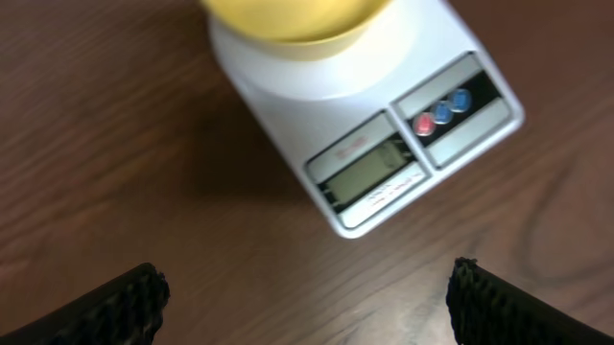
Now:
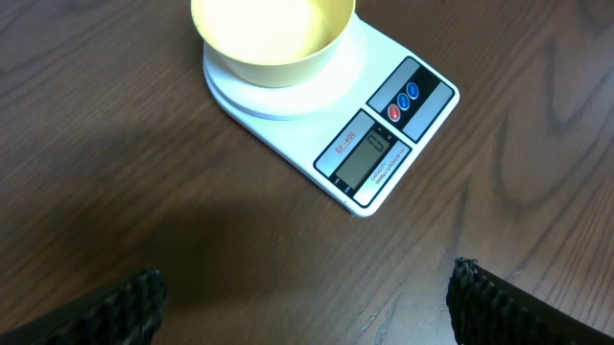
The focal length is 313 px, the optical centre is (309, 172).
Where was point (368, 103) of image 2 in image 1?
[396, 104]
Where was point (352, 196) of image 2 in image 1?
[339, 213]
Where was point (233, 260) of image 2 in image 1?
[198, 239]
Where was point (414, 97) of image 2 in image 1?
[460, 110]
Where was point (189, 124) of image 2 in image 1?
[188, 73]
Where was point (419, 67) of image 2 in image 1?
[479, 71]
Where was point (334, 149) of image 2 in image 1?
[334, 153]
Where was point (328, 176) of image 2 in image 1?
[318, 183]
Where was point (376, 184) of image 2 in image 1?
[371, 207]
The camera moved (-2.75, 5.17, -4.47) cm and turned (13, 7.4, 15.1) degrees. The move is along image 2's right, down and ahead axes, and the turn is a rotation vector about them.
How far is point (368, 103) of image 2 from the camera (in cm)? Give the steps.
In image 1: (396, 104)
Lens distortion: small
With the camera's turn undone = (396, 104) rotated by (-13, -7.4, -15.1) degrees = (342, 162)
Shift in y = 162 - 103 = 59 px
Pixels from centre = 162 - 172 = -10 px
Depth = (focal length · move down - pixels from centre · move ahead) / shift = (313 · 5.17 - (-10) · (-4.47)) / 59 = (1618.21 - 44.7) / 59 = 1573.51 / 59 = 26.7 cm
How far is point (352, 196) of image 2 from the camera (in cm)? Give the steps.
In image 1: (339, 213)
Lens distortion: small
With the camera's turn undone = (339, 213) rotated by (-13, -7.4, -15.1) degrees = (319, 283)
Shift in y = 283 - 196 = 87 px
Pixels from centre = 283 - 172 = 111 px
Depth = (focal length · move down - pixels from centre · move ahead) / shift = (313 · 5.17 - 111 · (-4.47)) / 87 = (1618.21 - (-496.17)) / 87 = 2114.38 / 87 = 24.3 cm
